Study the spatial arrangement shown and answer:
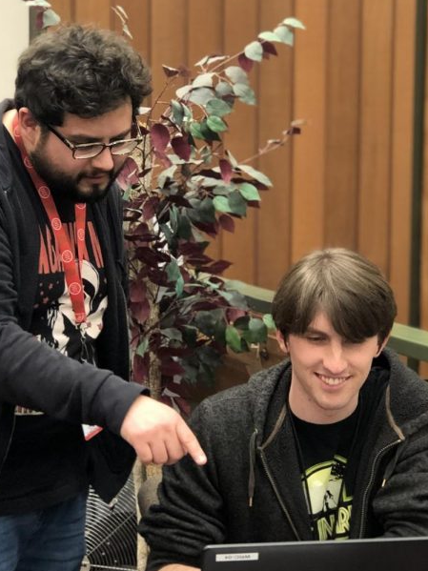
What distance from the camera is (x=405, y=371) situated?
1.95m

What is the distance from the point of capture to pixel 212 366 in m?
3.05

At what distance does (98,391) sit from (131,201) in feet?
4.58

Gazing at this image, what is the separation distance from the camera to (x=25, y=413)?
1.80 m

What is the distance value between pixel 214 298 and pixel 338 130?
6.36 ft

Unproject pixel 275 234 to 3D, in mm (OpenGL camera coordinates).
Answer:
(248, 209, -4634)

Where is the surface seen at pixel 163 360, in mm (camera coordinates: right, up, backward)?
(-130, -194, -2925)

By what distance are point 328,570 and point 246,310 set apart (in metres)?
1.55

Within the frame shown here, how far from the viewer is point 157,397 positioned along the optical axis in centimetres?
294

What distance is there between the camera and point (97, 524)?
3.08 m

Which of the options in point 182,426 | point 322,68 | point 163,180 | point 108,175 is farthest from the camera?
point 322,68

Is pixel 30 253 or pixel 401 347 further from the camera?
pixel 401 347

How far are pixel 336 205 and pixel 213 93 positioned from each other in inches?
79.7

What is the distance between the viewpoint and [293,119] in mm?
4581

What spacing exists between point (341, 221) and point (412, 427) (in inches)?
114

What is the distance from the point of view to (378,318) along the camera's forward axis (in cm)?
181

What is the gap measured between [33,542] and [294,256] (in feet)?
9.33

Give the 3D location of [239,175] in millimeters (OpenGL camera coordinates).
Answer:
(67, 287, -2987)

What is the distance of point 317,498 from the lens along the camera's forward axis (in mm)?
1877

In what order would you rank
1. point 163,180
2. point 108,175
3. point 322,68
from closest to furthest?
point 108,175 < point 163,180 < point 322,68

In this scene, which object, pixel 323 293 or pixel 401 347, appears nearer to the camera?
pixel 323 293

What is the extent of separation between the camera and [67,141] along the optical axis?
5.61 ft

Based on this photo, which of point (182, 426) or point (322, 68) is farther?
point (322, 68)
